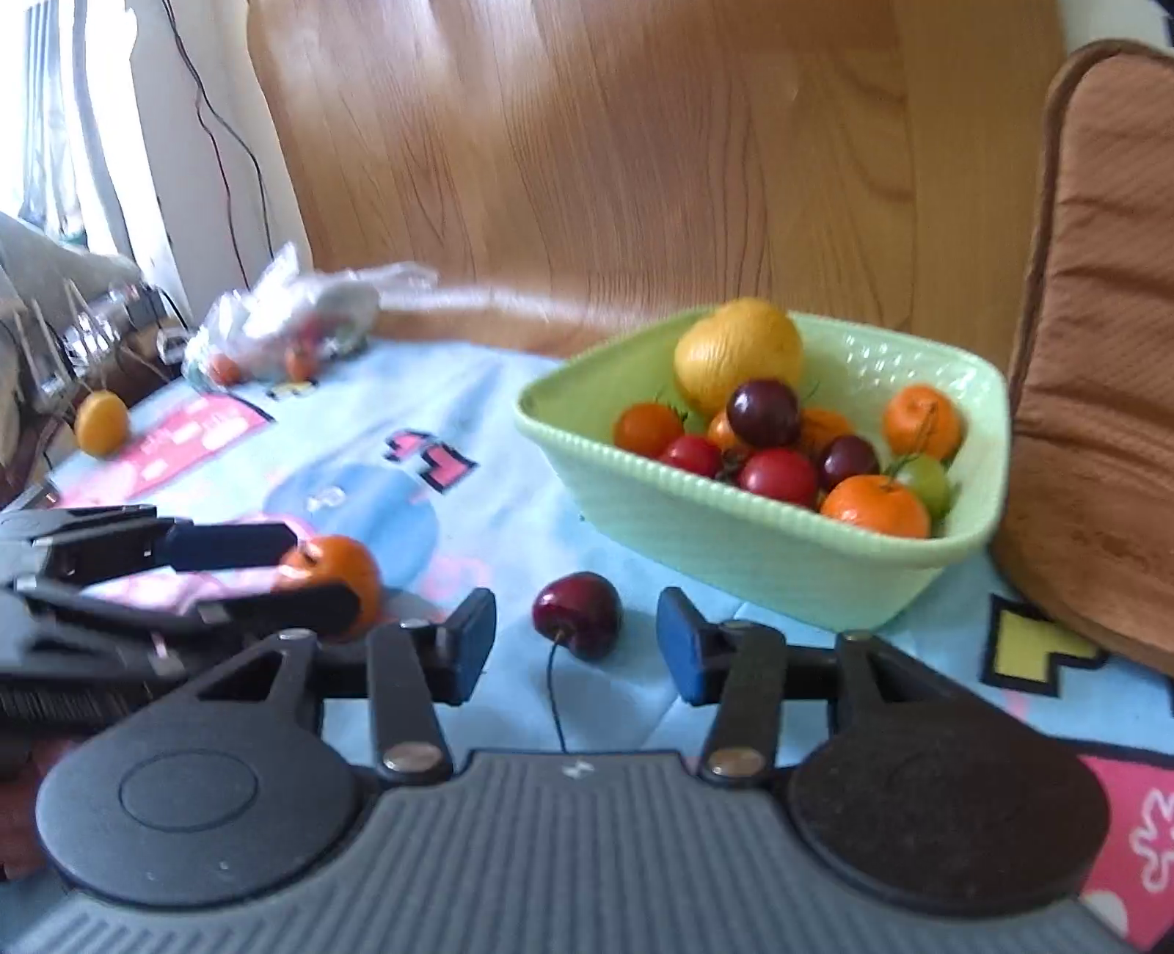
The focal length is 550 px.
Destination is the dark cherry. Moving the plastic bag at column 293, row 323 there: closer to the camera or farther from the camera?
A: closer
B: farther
A
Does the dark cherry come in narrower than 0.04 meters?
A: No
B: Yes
B
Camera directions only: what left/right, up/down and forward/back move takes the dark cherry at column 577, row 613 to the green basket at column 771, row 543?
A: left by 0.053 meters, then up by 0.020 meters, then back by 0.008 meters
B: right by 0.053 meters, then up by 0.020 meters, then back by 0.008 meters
B
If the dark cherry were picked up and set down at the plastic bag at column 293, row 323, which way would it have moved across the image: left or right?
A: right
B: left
B
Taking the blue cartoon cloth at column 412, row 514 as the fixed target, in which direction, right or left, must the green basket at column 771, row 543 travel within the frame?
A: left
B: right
A
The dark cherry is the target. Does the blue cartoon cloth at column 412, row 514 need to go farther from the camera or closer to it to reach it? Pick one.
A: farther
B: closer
B
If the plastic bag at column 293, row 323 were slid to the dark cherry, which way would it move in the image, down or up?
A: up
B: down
B
